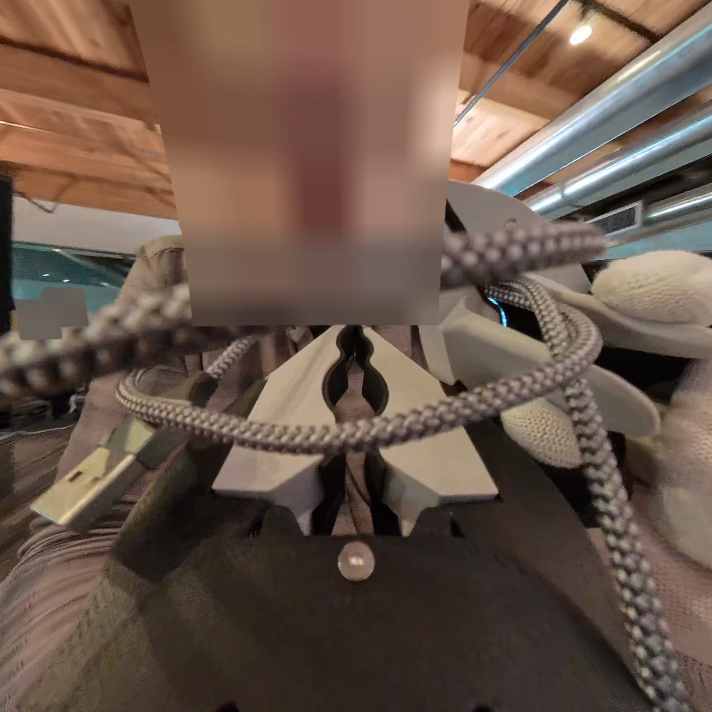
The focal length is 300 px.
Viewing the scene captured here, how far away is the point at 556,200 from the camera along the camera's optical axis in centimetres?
343.3

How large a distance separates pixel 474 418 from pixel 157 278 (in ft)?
1.046

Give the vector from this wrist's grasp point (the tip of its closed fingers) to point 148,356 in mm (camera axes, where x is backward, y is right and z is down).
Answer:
(81, -50, 15)

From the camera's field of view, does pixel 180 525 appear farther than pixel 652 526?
No

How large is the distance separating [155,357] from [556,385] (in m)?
0.096

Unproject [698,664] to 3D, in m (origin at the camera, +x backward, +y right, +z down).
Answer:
(-0.087, 0.100, 0.090)

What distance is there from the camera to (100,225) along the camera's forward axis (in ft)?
13.884

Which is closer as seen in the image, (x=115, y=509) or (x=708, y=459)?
(x=708, y=459)

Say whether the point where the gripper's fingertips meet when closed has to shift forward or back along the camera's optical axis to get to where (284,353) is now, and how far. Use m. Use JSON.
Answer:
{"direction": "forward", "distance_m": 0.169}

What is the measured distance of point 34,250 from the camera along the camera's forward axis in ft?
14.422

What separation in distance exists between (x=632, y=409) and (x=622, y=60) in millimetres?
4111

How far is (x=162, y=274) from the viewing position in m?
0.283

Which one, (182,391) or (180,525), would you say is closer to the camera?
(180,525)

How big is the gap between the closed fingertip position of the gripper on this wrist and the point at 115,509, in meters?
0.219

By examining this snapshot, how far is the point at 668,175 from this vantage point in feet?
11.994

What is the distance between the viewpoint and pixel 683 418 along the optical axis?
0.075 metres

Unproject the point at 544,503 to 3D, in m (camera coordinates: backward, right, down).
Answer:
(-0.062, 0.039, 0.031)

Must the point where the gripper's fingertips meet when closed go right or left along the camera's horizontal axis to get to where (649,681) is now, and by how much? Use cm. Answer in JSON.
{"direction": "right", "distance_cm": 4.0}

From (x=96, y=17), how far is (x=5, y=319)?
127.14 inches

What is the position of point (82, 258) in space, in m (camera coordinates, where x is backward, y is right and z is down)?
(-4.604, -4.209, -1.500)

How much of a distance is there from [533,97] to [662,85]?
0.973 meters

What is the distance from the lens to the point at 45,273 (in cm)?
451.7

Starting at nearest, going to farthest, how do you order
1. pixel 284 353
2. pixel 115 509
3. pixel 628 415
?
pixel 628 415 < pixel 115 509 < pixel 284 353

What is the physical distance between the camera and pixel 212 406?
1.001 feet

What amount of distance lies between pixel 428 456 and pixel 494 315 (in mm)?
52

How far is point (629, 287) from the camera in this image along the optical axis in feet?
0.226

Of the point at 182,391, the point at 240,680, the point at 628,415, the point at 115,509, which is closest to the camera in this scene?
the point at 240,680
